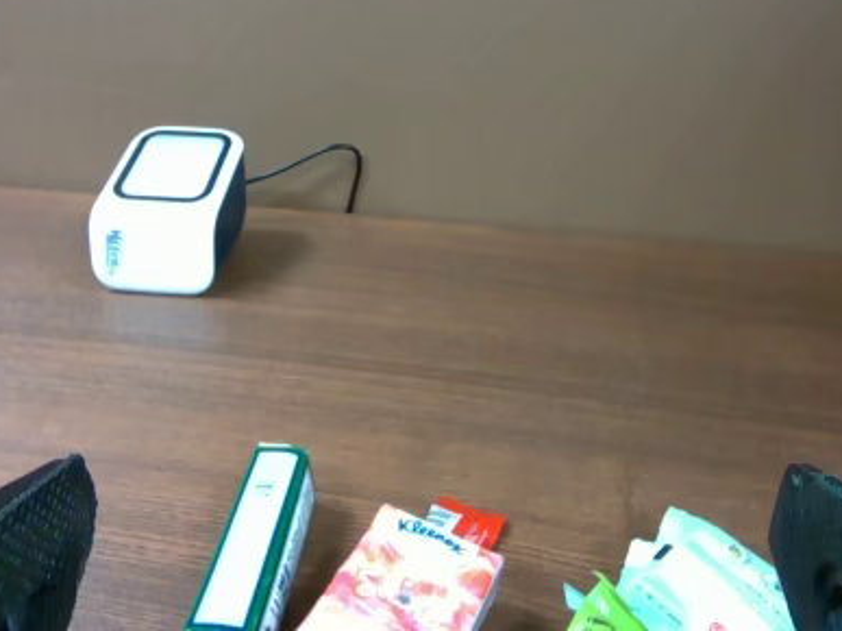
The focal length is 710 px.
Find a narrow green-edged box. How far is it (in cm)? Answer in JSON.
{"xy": [244, 595], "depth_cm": 25.1}
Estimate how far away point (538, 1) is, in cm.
55.3
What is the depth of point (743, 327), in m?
0.49
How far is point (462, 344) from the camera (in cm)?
46.0
